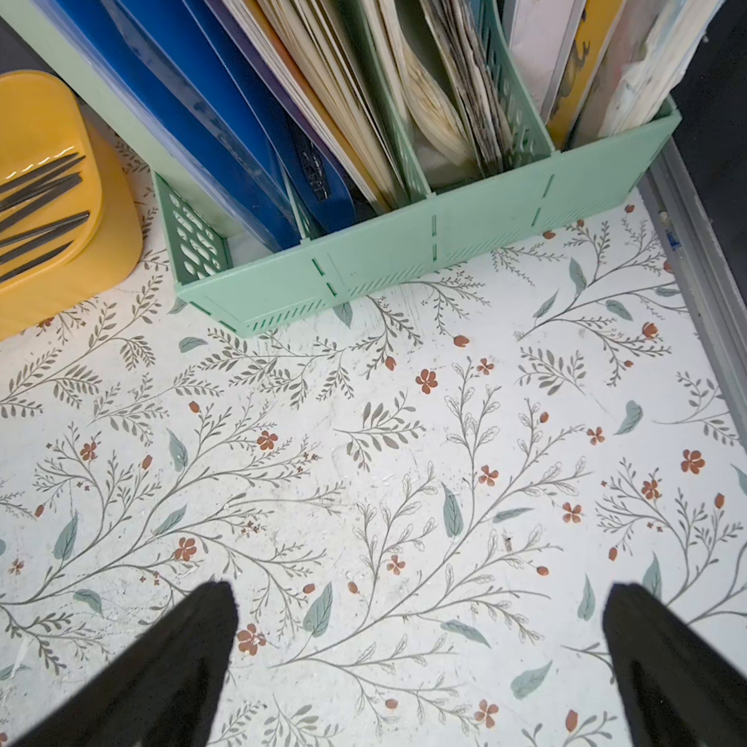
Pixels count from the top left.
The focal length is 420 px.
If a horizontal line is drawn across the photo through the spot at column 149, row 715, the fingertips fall above it.
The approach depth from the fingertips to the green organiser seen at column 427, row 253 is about 25.6 cm.
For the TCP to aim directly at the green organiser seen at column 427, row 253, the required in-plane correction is 0.0 cm to the right and 1.8 cm up.
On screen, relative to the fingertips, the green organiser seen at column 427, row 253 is higher.
